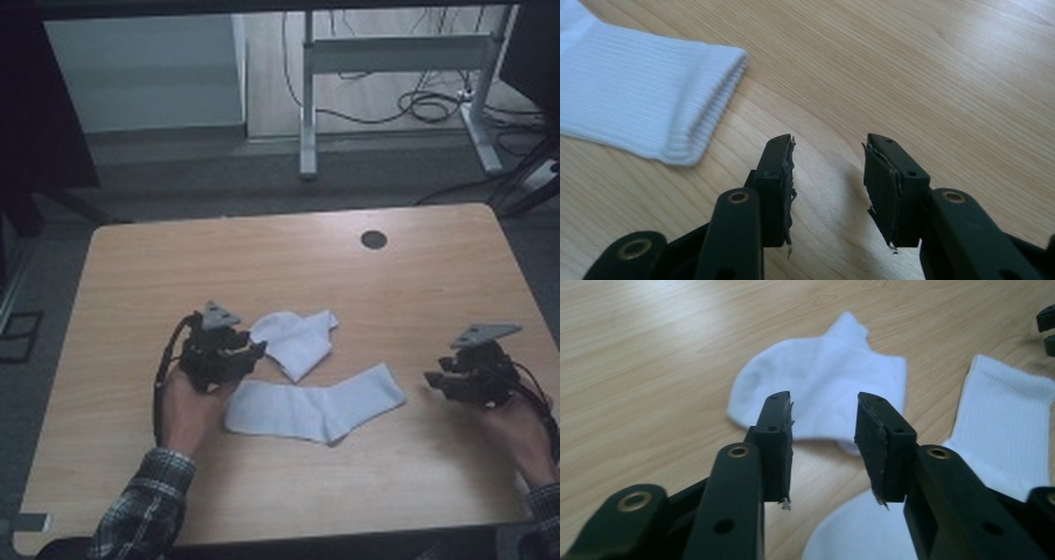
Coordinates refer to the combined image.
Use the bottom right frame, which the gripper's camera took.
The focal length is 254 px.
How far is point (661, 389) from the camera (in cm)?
19.0
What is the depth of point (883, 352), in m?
0.232
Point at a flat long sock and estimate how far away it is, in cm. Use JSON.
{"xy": [1010, 433], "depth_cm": 19.0}
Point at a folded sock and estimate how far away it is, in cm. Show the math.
Pixel: (823, 385)
Endpoints: (752, 359), (903, 397)
Size in pixels = sqrt((903 - 752)^2 + (397 - 359)^2) = 156 px
Actual size: about 11.7 cm
Distance = focal length * actual size / size in pixels = 254 * 11.7 / 156 = 19.0 cm
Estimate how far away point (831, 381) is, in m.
0.184
